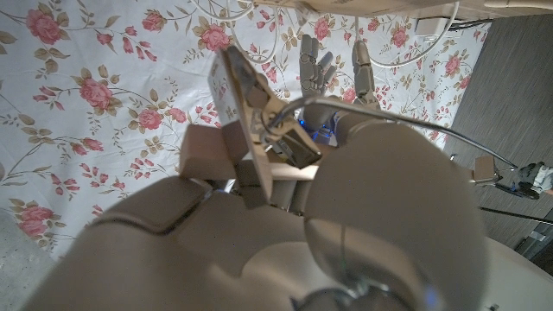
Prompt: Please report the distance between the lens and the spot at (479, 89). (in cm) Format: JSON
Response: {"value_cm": 149.8}

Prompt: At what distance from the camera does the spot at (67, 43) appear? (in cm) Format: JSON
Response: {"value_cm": 37.8}

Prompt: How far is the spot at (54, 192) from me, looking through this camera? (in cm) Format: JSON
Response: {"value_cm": 48.3}

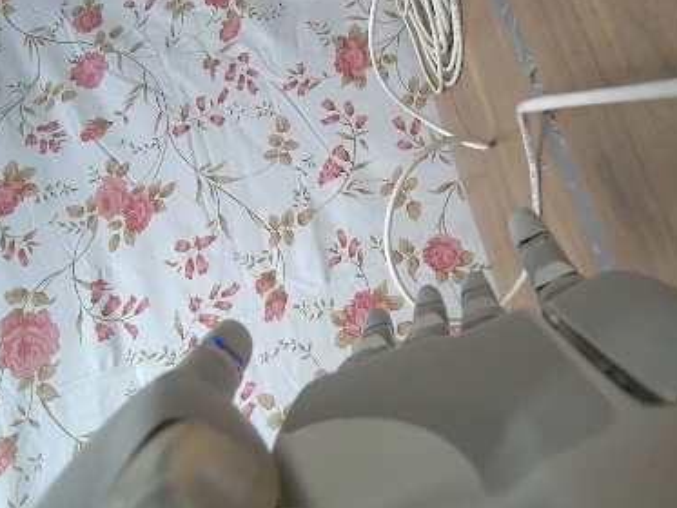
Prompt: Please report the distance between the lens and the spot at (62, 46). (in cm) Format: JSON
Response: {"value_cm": 66.1}

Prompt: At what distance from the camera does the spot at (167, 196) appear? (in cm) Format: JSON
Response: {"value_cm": 57.5}

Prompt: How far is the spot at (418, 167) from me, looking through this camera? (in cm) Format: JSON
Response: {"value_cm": 52.4}

